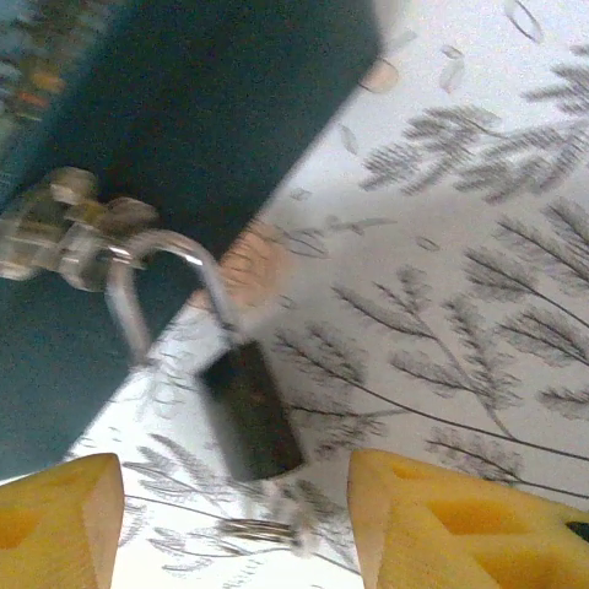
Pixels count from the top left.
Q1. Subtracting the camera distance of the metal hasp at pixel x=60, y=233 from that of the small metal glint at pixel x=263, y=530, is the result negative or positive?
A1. positive

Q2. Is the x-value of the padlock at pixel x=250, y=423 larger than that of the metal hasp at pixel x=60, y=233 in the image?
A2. yes

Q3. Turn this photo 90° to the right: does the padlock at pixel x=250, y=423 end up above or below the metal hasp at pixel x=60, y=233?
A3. below

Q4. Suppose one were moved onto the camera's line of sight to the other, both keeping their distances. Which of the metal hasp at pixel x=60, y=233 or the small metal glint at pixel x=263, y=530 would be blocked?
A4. the small metal glint

